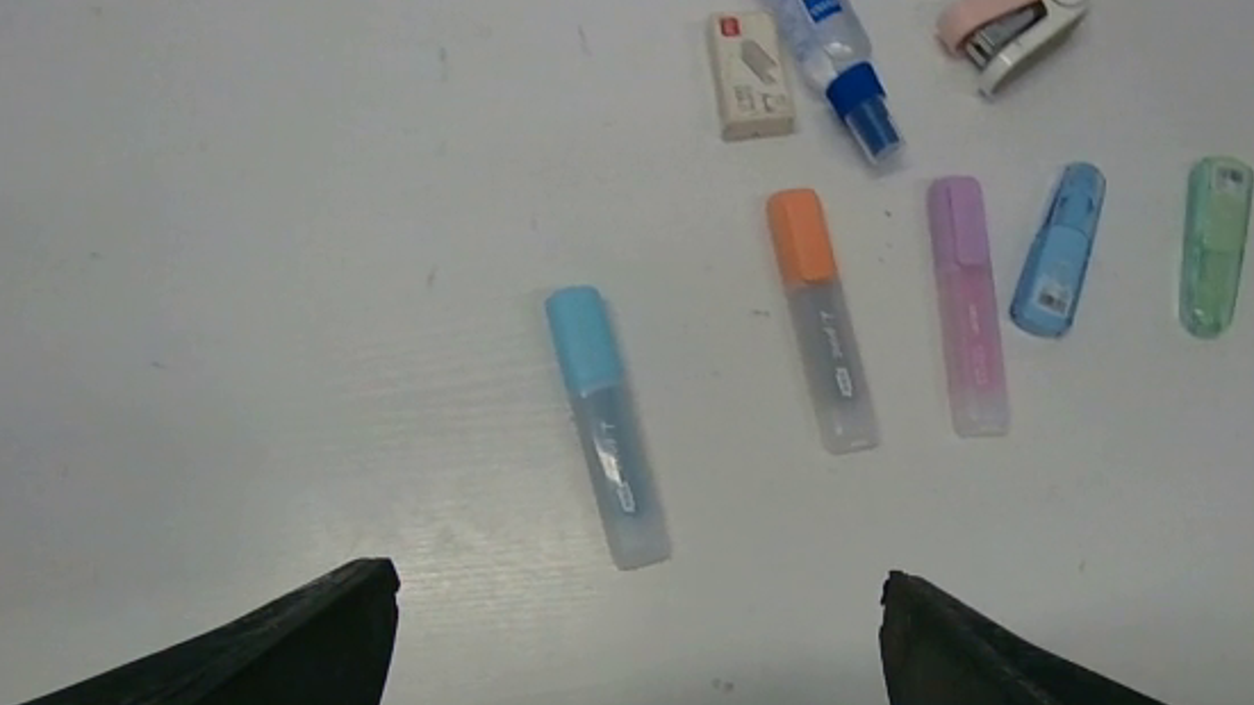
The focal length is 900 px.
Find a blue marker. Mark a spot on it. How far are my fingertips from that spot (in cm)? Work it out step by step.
Where the fingertips would meet: at (632, 588), depth ≈ 14.9 cm
Blue marker: at (1050, 285), depth ≈ 39.2 cm
Ahead = object depth − fingertip depth = 39.2 − 14.9 = 24.3 cm
Right of the fingertips ≈ 17.4 cm
Down from the fingertips ≈ -10.6 cm
Straight-line distance = √(ahead² + right² + down²) = √(24.3² + 17.4² + (-10.6)²) = 31.7 cm
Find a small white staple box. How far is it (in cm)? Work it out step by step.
Pixel: (752, 92)
Edge pixels: (743, 15), (760, 137)
Size in pixels = √((760 − 743)² + (137 − 15)²) = 123 px
Physical size ≈ 5.6 cm
Depth = focal length × physical size ÷ size in pixels = 900 × 5.6 ÷ 123 = 41.0 cm
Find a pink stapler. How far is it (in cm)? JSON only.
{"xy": [1011, 23], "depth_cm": 40.5}
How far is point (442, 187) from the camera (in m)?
0.39
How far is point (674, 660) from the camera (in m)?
0.36
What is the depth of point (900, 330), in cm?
39.6
